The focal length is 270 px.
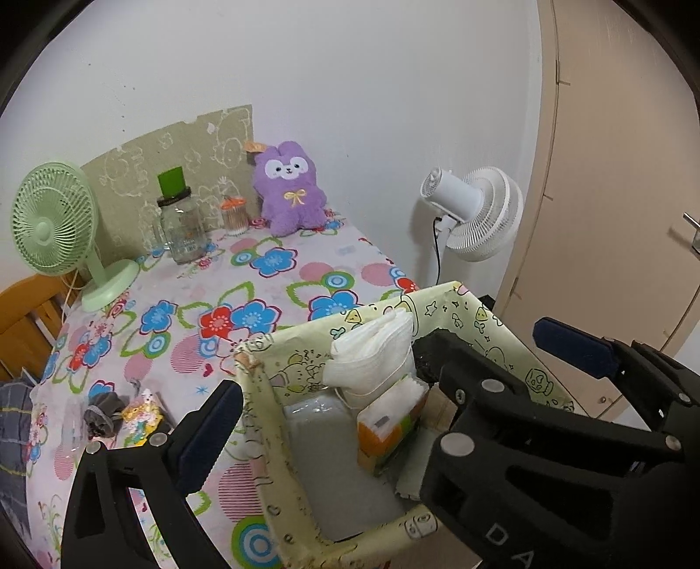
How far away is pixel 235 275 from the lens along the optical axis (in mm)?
423

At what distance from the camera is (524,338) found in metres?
1.180

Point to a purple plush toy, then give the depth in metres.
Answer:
(291, 188), 0.491 metres

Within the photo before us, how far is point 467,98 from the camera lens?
603 millimetres

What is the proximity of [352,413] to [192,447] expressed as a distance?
16.7cm

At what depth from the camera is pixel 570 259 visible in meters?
0.810

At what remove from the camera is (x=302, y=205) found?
0.504 meters

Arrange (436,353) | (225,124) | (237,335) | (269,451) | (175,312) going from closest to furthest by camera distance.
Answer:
(436,353) < (269,451) < (237,335) < (175,312) < (225,124)

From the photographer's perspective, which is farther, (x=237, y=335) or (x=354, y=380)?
(x=237, y=335)

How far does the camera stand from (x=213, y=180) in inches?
20.22

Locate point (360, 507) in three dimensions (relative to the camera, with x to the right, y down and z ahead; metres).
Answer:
(0.006, 0.157, 0.167)

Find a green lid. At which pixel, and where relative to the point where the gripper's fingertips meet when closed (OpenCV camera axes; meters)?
[172,182], offset (-0.328, -0.259, 0.241)

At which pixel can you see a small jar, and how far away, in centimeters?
[234, 214], 51.0 centimeters

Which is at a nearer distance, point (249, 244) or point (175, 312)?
point (175, 312)

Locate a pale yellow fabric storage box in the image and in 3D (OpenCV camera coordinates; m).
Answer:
(495, 326), at (0.112, 0.016, 0.192)

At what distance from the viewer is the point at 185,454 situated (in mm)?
63

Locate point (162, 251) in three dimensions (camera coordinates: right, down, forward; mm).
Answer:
(-453, -132, 518)

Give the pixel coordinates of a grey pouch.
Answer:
[103,413]

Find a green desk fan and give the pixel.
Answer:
(53,227)

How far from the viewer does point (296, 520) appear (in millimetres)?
111

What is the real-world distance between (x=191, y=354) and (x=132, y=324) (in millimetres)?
168

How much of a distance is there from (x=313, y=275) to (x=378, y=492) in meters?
0.318

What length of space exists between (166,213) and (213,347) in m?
0.294
